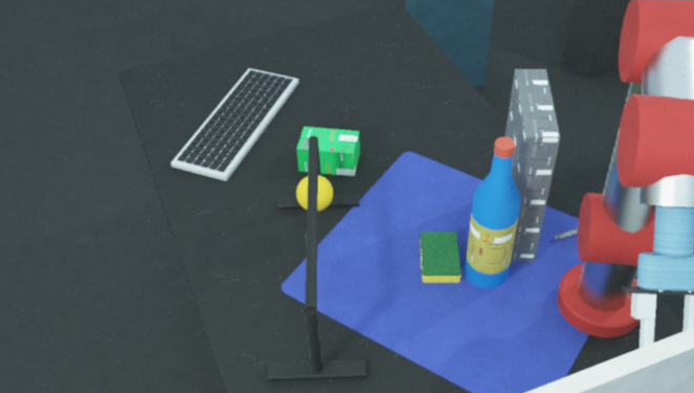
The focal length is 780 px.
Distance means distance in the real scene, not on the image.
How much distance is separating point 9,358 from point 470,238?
146.9 centimetres

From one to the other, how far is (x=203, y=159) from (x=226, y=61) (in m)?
0.380

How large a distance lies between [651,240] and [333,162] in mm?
651

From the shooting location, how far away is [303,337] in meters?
1.311

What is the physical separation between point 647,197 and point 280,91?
1041 millimetres

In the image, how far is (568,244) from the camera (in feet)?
4.729

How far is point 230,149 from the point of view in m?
1.644

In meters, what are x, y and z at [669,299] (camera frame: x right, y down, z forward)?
(0.919, 0.293, 2.233)

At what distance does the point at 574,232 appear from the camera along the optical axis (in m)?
1.451

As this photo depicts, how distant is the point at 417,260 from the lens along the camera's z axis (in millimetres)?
1426

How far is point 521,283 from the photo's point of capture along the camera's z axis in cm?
137.9

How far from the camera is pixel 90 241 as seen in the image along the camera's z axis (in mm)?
2469

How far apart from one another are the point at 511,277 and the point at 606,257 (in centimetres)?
23.7

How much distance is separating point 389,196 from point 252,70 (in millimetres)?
520

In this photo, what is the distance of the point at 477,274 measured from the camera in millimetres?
1356

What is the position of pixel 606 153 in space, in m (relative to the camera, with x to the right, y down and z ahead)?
(0.888, -0.147, 2.688)

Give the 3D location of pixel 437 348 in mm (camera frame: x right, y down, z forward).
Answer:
(149, 251, 1286)

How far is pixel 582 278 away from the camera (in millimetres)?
1289
